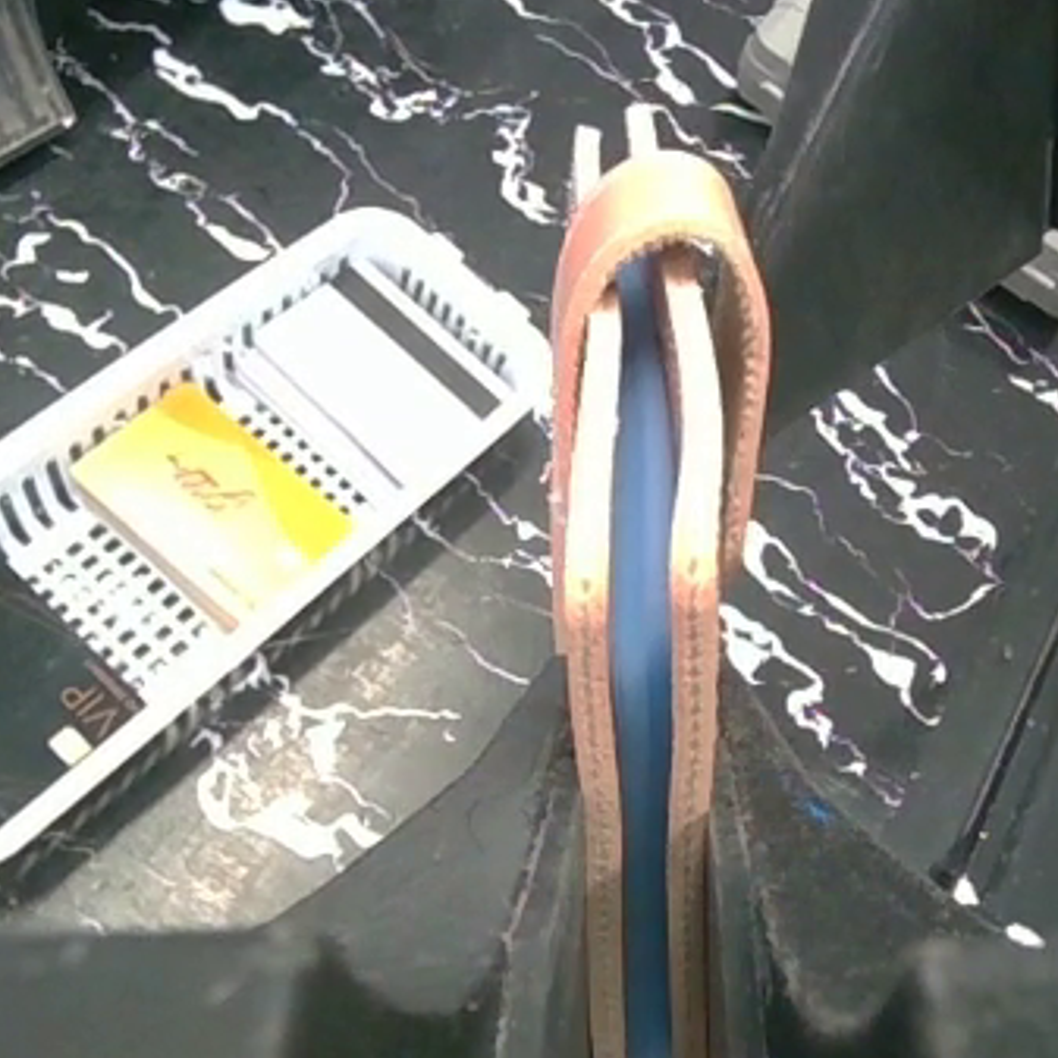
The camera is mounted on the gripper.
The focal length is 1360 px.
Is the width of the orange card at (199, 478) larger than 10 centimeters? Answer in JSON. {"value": false}
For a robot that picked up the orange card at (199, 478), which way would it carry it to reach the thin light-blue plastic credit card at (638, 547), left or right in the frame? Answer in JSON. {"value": "right"}
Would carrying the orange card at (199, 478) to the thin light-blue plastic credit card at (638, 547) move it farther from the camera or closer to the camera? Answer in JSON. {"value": "closer"}
